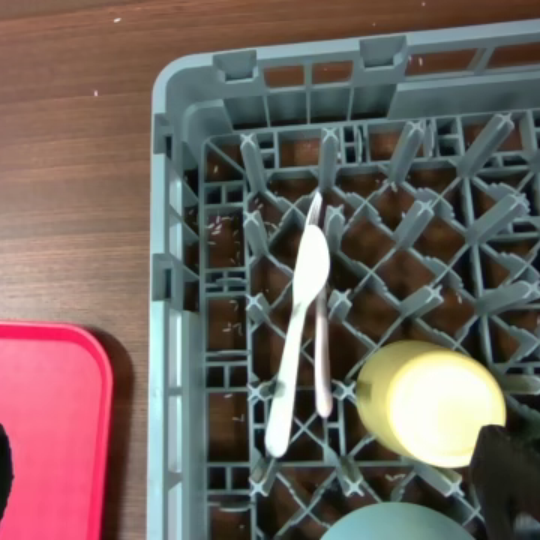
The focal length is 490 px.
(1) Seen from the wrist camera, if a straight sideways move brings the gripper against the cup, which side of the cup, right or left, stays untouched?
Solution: right
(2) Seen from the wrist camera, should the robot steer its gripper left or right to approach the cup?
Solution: right
